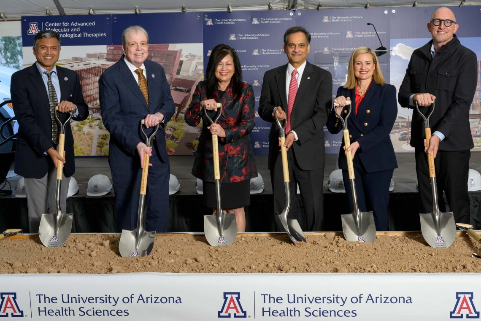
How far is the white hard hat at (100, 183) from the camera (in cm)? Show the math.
Edge pixels: (87, 185), (111, 185)
True span: about 22.7 cm
Apparent span = 111 - 87 = 24 px
Focal length: about 450 px
Distance from the camera = focal length * true span / apparent span = 450 * 22.7 / 24 = 425.6 cm
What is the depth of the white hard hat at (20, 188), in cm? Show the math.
Edge pixels: (21, 177), (23, 197)
True span: about 18.0 cm
Apparent span = sqrt((23 - 21)^2 + (197 - 177)^2) = 20 px
Distance from the camera = focal length * true span / apparent span = 450 * 18.0 / 20 = 405.0 cm
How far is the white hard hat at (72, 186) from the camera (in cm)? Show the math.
Edge pixels: (72, 176), (68, 197)
True span: about 19.1 cm
Apparent span = sqrt((72 - 68)^2 + (197 - 176)^2) = 21 px
Distance from the camera = focal length * true span / apparent span = 450 * 19.1 / 21 = 409.3 cm
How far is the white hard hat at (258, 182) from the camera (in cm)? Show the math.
Edge pixels: (258, 172), (257, 193)
True span: about 19.5 cm
Apparent span = sqrt((258 - 257)^2 + (193 - 172)^2) = 21 px
Distance from the camera = focal length * true span / apparent span = 450 * 19.5 / 21 = 417.9 cm
